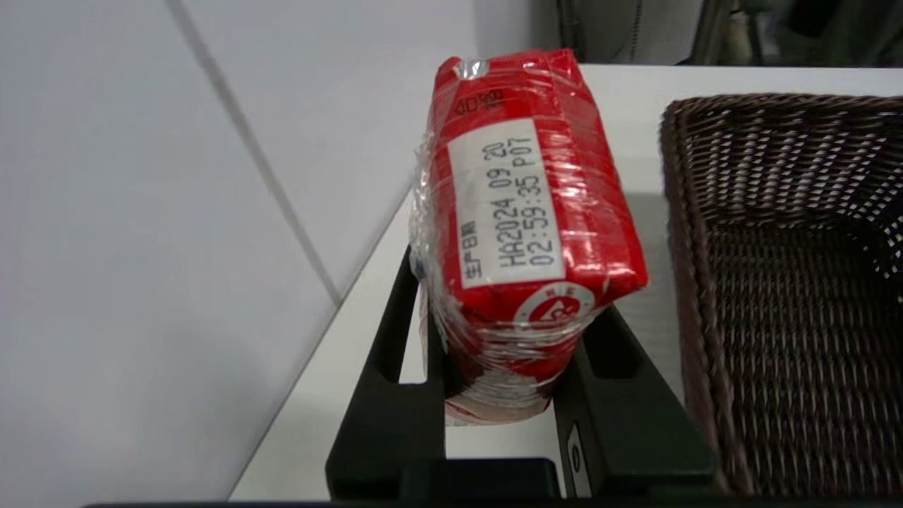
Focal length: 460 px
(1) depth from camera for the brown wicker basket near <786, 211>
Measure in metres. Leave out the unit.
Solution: 0.36
